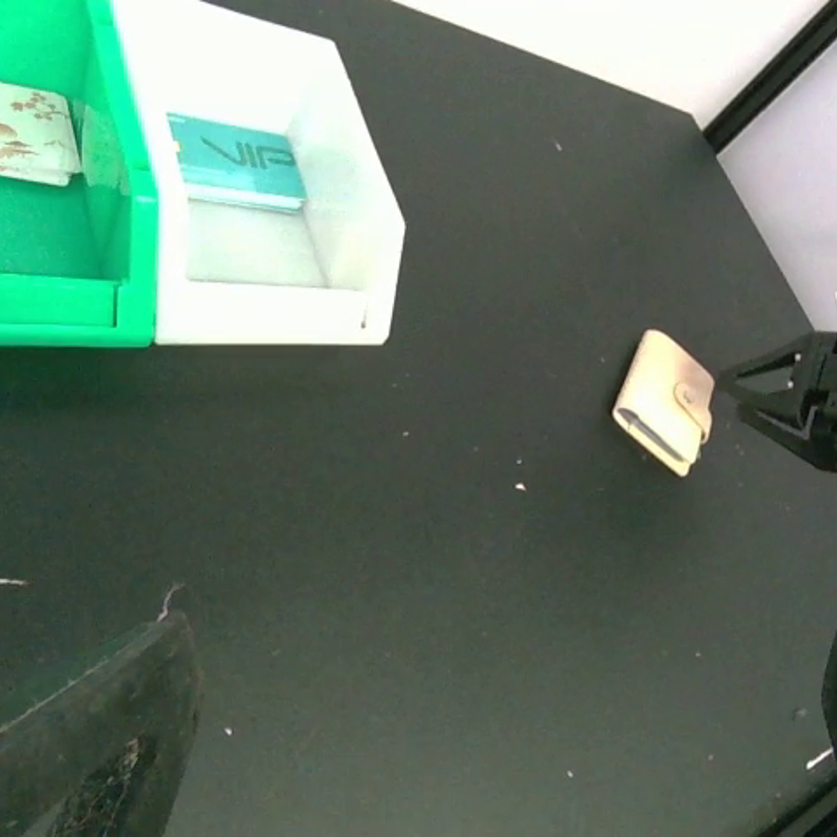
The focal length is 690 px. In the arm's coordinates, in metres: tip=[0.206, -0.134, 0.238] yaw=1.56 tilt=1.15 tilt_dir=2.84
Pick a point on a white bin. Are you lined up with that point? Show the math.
White bin: at (360, 183)
Spot straight below the gripper: (179, 807)
Offset right in the picture: about -0.001 m
Offset up in the picture: about 0.295 m
Picture right, in the arm's axes = (cos(yaw), sin(yaw)) = (cos(1.56), sin(1.56)) = (0.011, 1.000)
Picture up, in the arm's axes = (-sin(yaw), cos(yaw)) = (-1.000, 0.011)
Move = offset right * picture right + offset up * picture up = -0.001 * (0.011, 1.000) + 0.295 * (-1.000, 0.011) = (-0.295, 0.002) m
Goal = tip + move = (0.206, -0.134) + (-0.295, 0.002) = (-0.089, -0.132) m
Length of the move = sqrt((-0.295)^2 + 0.002^2) = 0.295 m
Lined up (within 0.02 m)? 0.295 >= 0.02, so no
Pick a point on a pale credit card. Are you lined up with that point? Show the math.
Pale credit card: at (11, 131)
Spot straight below the gripper: (179, 807)
Offset right in the picture: about -0.162 m
Offset up in the picture: about 0.282 m
Picture right, in the arm's axes = (cos(yaw), sin(yaw)) = (cos(1.56), sin(1.56)) = (0.011, 1.000)
Picture up, in the arm's axes = (-sin(yaw), cos(yaw)) = (-1.000, 0.011)
Move = offset right * picture right + offset up * picture up = -0.162 * (0.011, 1.000) + 0.282 * (-1.000, 0.011) = (-0.284, -0.159) m
Goal = tip + move = (0.206, -0.134) + (-0.284, -0.159) = (-0.078, -0.293) m
Length of the move = sqrt((-0.284)^2 + (-0.159)^2) = 0.325 m
Lined up (within 0.02 m)? 0.325 >= 0.02, so no
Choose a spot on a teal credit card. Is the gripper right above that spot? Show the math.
Teal credit card: at (234, 163)
Spot straight below the gripper: (179, 807)
Offset right in the picture: about -0.065 m (measured in the arm's xy plane; from this camera angle, the point appears right of the landing spot)
Offset up in the picture: about 0.330 m
Picture right, in the arm's axes = (cos(yaw), sin(yaw)) = (cos(1.56), sin(1.56)) = (0.011, 1.000)
Picture up, in the arm's axes = (-sin(yaw), cos(yaw)) = (-1.000, 0.011)
Move = offset right * picture right + offset up * picture up = -0.065 * (0.011, 1.000) + 0.330 * (-1.000, 0.011) = (-0.331, -0.061) m
Goal = tip + move = (0.206, -0.134) + (-0.331, -0.061) = (-0.125, -0.195) m
Length of the move = sqrt((-0.331)^2 + (-0.061)^2) = 0.337 m
Lined up (within 0.02 m)? 0.337 >= 0.02, so no
